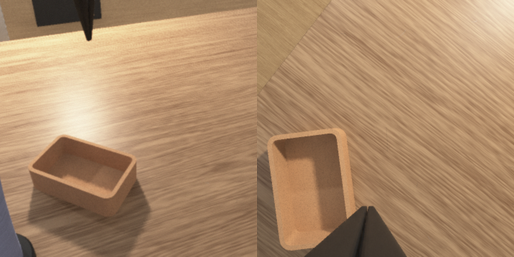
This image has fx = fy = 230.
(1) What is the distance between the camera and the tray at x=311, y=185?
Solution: I'd estimate 36.3 cm.
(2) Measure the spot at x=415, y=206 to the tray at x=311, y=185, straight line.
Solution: They're about 16.6 cm apart.
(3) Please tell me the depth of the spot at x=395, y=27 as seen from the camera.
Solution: Its depth is about 36.4 cm.
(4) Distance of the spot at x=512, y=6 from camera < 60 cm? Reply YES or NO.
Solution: YES.
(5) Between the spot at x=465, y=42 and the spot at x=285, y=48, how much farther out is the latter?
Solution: Depth difference is 72.9 cm.
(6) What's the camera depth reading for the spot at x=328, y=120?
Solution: Roughly 36.5 cm from the viewpoint.
